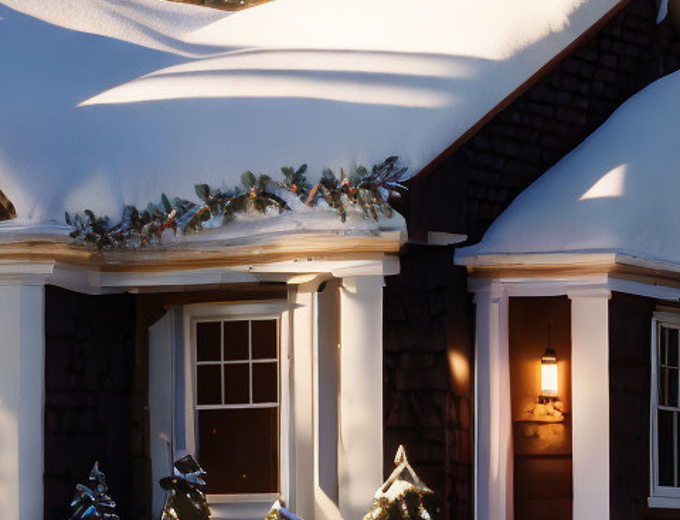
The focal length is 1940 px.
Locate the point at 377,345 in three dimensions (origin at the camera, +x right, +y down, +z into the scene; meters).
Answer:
(0.28, 0.63, 14.47)

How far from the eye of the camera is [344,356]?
573 inches

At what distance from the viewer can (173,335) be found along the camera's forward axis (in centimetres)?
1599

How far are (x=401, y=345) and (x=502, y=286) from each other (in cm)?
94

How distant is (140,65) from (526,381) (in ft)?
16.5

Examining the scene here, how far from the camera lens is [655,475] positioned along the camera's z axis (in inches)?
618

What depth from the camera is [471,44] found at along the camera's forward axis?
16.1 metres

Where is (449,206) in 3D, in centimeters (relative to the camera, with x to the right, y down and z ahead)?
(84, -41, 1508)

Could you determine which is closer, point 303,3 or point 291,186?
point 291,186

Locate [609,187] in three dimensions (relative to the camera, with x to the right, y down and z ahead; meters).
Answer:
(2.08, -0.55, 15.18)

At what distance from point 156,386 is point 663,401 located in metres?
4.15

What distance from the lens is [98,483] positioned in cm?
1477

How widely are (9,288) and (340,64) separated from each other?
11.3ft

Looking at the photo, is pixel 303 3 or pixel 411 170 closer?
pixel 411 170

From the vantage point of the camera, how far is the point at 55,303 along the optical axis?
1505cm

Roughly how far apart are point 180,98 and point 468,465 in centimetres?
389

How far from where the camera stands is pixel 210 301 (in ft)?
52.1

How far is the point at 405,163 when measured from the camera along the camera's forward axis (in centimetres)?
1444

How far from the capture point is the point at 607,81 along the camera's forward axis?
1770 centimetres

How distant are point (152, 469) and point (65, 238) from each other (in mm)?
2365

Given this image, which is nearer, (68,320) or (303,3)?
(68,320)
